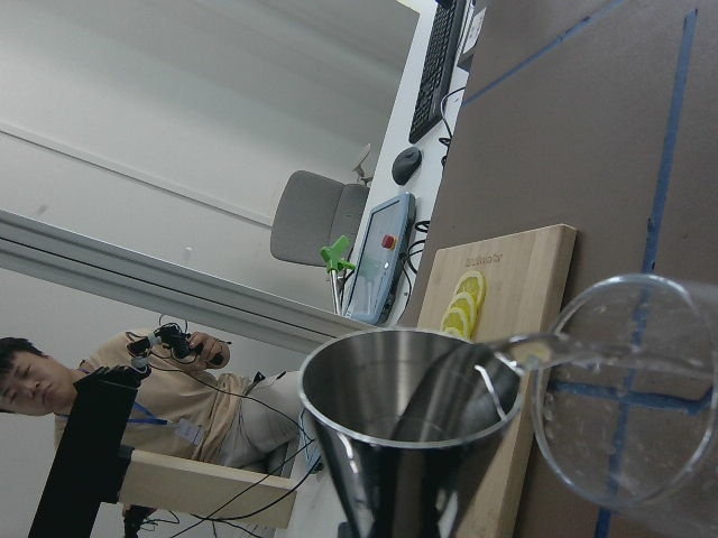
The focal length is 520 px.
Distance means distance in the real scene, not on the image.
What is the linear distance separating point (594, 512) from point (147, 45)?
2.811 m

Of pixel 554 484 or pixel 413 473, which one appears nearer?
pixel 413 473

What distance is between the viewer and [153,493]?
46.34 inches

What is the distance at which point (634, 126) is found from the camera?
44.6 centimetres

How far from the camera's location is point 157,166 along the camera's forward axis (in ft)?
8.241

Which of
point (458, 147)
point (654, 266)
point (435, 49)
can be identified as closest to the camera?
point (654, 266)

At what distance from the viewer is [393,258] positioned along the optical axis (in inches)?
42.61

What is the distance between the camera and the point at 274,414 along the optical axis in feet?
5.055

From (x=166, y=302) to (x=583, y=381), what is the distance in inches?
18.27

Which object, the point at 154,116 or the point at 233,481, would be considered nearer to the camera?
the point at 233,481

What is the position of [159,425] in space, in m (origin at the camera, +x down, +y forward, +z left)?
(0.482, 1.637, 0.626)

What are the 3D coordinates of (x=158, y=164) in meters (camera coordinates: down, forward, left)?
(-0.520, 2.515, 0.967)

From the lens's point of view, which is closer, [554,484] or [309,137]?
[554,484]

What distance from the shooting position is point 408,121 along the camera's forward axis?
4.525 ft

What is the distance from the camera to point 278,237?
7.280 ft

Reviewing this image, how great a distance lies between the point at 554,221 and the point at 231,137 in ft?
7.857

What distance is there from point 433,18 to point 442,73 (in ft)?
1.260

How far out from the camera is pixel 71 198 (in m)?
2.365

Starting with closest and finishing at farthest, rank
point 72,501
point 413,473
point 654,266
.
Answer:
1. point 413,473
2. point 654,266
3. point 72,501

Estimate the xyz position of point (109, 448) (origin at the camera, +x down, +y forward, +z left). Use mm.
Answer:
(390, 1147, 551)

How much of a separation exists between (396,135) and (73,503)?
1.184 metres

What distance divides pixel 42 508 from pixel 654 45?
132.5 centimetres

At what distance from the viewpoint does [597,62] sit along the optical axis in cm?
52.3
